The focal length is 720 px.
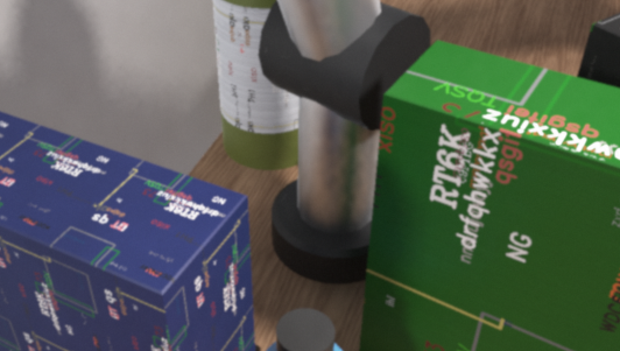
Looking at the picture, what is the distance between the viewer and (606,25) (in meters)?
0.393

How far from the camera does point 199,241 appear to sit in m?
0.260

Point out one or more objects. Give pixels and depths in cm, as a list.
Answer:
- box (541,241): 35.0 cm

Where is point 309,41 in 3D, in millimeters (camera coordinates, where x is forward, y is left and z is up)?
(419, 0, 78)

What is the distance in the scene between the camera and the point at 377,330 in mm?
454

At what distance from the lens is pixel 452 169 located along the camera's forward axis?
1.162 feet

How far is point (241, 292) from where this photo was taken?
0.305m

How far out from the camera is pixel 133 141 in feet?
3.970

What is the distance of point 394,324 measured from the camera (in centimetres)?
44.2

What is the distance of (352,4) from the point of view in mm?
398

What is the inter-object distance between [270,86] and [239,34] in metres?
0.051

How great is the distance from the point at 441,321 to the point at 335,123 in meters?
0.139

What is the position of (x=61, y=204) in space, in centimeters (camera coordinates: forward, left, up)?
(27.4, 9.7, -1.1)
